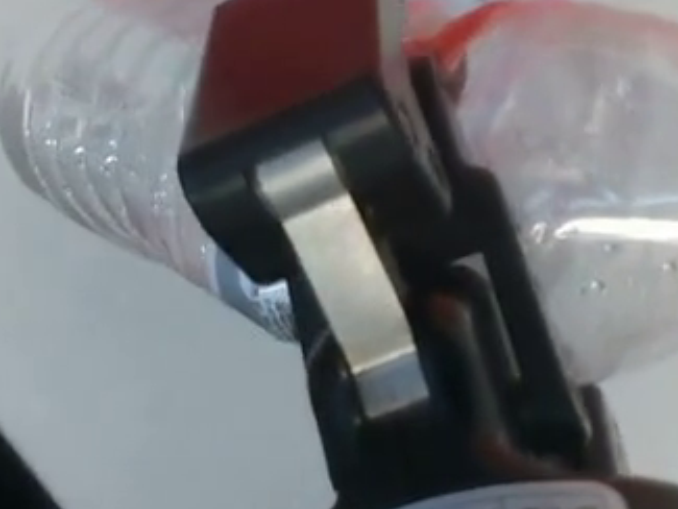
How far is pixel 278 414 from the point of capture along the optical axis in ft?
2.156

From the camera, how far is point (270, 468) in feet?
2.259

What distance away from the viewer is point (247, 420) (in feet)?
2.182

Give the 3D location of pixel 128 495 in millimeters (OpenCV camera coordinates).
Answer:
(-122, 140, 727)

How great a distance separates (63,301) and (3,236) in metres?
0.046

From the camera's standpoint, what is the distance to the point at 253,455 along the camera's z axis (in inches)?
26.93

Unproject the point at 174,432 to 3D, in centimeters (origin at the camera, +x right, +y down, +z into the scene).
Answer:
(-8.9, 9.7, 68.1)

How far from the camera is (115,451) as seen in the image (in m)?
0.700

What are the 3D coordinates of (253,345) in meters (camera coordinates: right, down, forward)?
(-0.042, 0.045, 0.626)

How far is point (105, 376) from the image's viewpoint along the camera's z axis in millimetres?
658

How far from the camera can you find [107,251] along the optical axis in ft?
1.964

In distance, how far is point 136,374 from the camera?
2.148 ft

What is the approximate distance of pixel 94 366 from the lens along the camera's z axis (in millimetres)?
655

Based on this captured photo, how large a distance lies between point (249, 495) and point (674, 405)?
0.789ft
